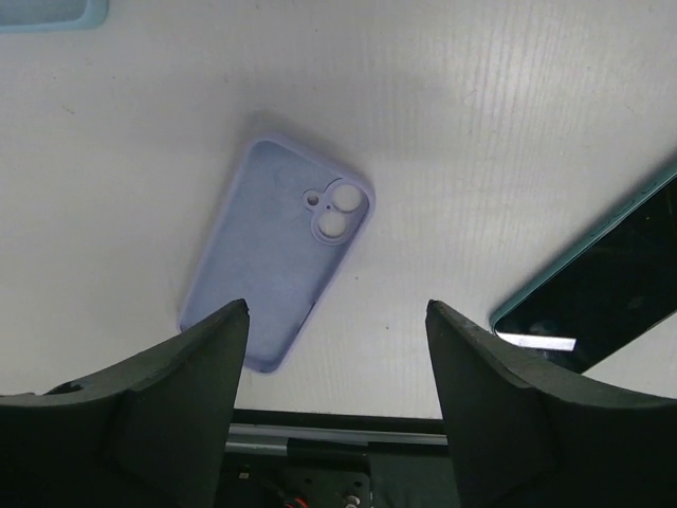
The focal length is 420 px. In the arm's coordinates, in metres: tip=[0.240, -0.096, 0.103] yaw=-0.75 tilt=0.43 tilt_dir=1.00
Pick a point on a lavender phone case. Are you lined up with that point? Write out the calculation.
Lavender phone case: pixel (269, 256)
Going straight down, the gripper lands at: (344, 220)
Offset right in the image ≈ -0.045 m
Offset up in the image ≈ -0.025 m
Image right, in the arm's axes = (cos(yaw), sin(yaw)) = (cos(-0.75), sin(-0.75)) = (0.732, -0.682)
Image up, in the arm's axes = (-sin(yaw), cos(yaw)) = (0.682, 0.732)
Move = offset right × image right + offset up × image up = -0.045 × (0.732, -0.682) + (-0.025) × (0.682, 0.732) = (-0.050, 0.012) m
Target = tip + move = (0.240, -0.096) + (-0.050, 0.012) = (0.190, -0.084) m
Distance to move = √((-0.050)² + 0.012²) = 0.051 m
Lined up (within 0.02 m)? 0.051 ≥ 0.02, so no
